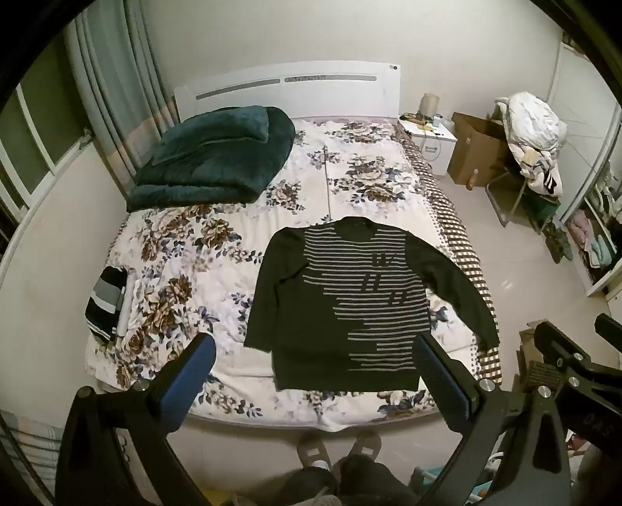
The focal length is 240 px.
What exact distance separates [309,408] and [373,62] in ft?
6.58

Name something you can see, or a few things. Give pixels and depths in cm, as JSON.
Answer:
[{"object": "bed", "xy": [233, 393], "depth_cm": 57.2}, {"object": "headboard", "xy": [288, 90], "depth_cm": 138.5}]

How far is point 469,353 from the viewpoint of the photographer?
0.59m

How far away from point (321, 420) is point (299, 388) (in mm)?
111

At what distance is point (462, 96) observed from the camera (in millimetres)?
1368

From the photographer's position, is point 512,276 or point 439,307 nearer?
point 439,307

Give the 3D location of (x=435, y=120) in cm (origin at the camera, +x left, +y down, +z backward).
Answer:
(-99.7, -117.1, -151.2)

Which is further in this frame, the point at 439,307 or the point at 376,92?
the point at 376,92

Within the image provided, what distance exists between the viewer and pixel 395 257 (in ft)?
2.56

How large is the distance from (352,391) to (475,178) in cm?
201.2

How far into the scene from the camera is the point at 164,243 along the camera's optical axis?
86.2 cm

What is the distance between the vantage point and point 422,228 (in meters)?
0.86

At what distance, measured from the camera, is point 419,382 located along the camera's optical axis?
1.868ft

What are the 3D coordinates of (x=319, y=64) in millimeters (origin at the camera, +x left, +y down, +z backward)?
(-41, -1397, -1251)

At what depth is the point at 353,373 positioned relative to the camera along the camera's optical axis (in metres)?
0.60

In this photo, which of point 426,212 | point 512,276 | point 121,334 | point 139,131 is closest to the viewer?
point 121,334

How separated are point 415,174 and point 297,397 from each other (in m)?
1.10

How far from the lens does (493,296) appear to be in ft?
3.90
